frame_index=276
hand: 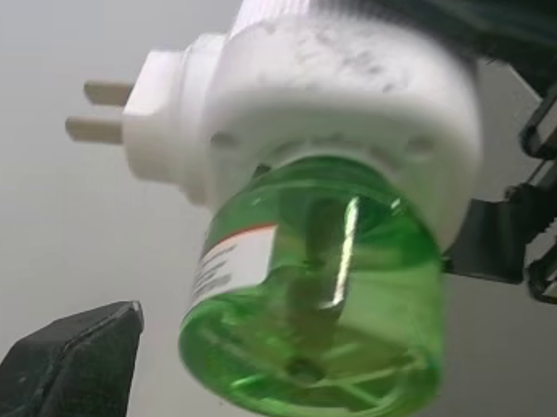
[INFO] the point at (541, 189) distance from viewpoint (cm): 15
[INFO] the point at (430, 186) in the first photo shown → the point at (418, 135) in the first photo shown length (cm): 1
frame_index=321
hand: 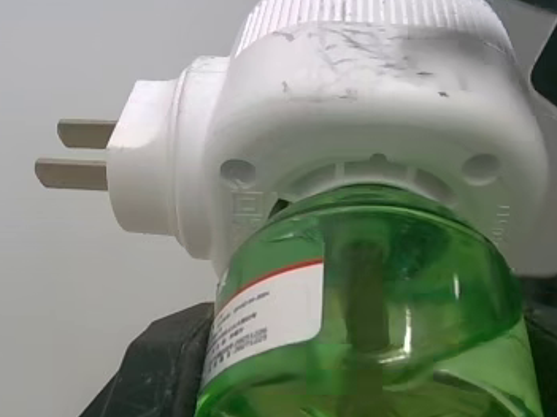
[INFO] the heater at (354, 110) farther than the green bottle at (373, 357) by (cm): 2
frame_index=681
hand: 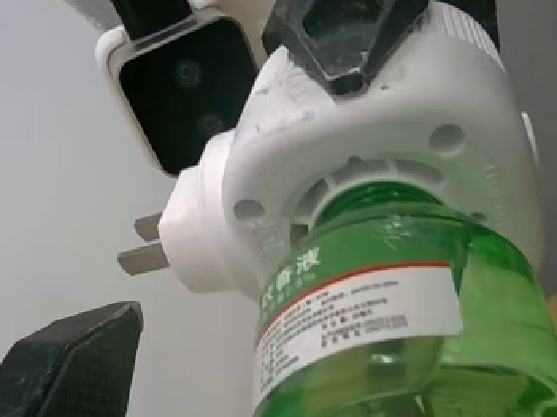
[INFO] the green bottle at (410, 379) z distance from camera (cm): 8
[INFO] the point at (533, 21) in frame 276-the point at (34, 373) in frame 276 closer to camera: point at (34, 373) in frame 276
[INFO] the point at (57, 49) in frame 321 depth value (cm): 26
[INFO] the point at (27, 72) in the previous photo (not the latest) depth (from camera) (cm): 24
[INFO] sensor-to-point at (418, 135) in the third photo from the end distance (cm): 10
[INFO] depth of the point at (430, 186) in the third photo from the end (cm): 11
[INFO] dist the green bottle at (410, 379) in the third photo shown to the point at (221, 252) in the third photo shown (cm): 6
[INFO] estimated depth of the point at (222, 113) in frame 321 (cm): 9
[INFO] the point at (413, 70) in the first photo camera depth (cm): 10
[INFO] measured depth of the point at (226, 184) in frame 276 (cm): 11
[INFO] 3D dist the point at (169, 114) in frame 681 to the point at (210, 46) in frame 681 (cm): 2
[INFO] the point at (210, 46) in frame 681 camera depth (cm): 18
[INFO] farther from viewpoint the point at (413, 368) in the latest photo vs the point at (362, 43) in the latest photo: point at (362, 43) in the latest photo
